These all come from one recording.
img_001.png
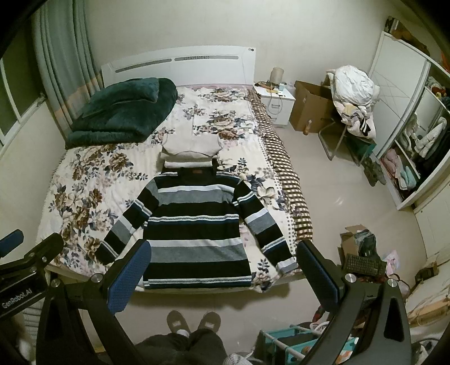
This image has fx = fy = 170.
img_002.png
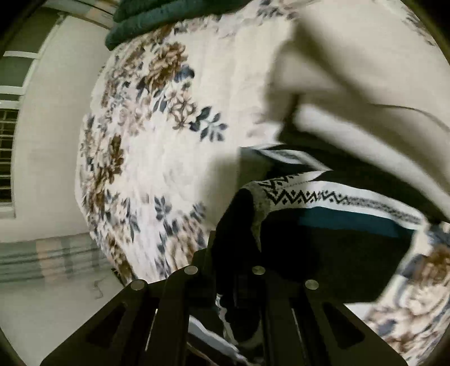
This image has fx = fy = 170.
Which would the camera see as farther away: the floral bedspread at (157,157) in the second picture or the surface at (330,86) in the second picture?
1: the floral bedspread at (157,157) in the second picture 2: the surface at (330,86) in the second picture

1

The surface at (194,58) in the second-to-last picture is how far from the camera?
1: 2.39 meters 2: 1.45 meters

2

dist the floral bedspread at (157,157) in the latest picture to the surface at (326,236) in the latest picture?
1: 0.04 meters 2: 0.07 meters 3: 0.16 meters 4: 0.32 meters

4

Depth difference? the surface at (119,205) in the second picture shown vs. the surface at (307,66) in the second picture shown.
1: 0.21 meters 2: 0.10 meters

1

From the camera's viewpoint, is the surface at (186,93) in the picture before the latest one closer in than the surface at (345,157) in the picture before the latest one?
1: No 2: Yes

2

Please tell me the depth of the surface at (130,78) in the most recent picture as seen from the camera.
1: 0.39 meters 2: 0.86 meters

1

